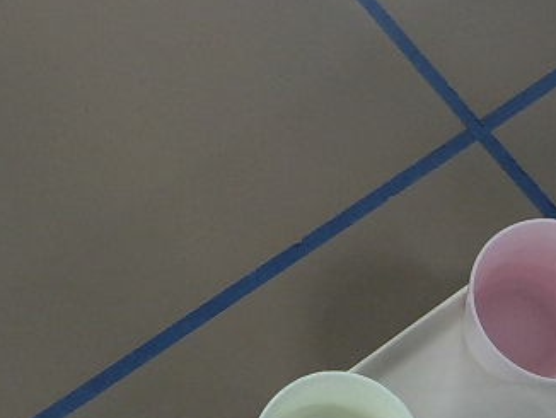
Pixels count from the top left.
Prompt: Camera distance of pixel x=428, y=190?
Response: 48.1 cm

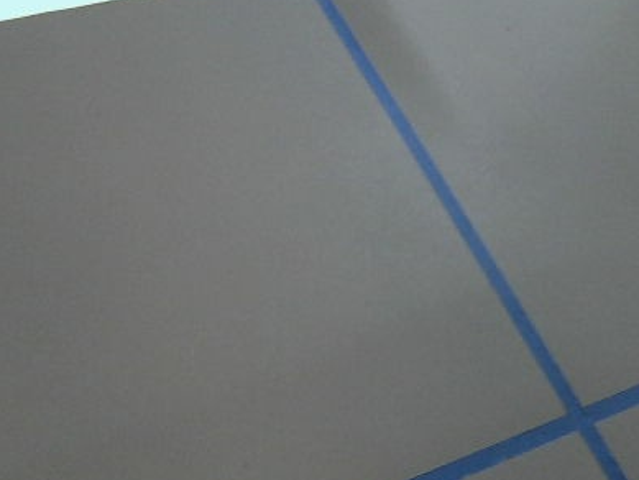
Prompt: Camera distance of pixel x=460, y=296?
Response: 43.3 cm

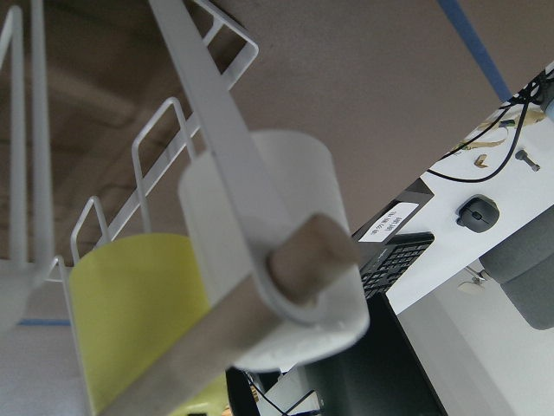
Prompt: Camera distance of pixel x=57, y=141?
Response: 22.9 cm

